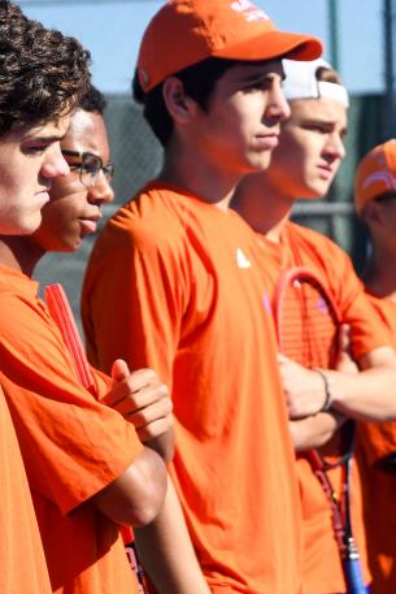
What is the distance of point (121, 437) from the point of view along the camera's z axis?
16.8 ft

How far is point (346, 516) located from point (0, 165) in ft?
11.8

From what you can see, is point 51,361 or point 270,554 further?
point 270,554

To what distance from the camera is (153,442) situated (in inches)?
219

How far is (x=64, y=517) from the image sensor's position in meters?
5.11

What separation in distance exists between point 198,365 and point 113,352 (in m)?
0.16

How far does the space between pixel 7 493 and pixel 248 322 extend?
2.43m

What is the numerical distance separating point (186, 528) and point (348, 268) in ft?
7.41

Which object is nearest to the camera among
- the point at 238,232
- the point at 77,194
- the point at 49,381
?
the point at 49,381

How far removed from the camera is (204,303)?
6.61 meters

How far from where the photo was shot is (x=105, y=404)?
5.39m

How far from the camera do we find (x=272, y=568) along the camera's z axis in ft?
21.7

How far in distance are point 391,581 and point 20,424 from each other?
3587mm

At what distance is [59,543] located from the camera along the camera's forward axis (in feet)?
16.7

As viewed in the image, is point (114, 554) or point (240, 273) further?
point (240, 273)

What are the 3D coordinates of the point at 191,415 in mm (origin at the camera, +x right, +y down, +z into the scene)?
(-13, 229, 6581)

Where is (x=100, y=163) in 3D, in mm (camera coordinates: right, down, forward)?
(-176, -242, 6146)

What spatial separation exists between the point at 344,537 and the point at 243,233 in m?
1.01

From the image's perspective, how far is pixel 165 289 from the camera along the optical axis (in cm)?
655

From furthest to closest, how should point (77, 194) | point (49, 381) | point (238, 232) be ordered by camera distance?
1. point (238, 232)
2. point (77, 194)
3. point (49, 381)

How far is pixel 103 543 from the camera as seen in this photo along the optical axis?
5.20 meters

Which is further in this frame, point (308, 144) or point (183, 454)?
point (308, 144)

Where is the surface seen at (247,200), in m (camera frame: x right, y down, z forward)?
(0.12, -0.23, 8.25)
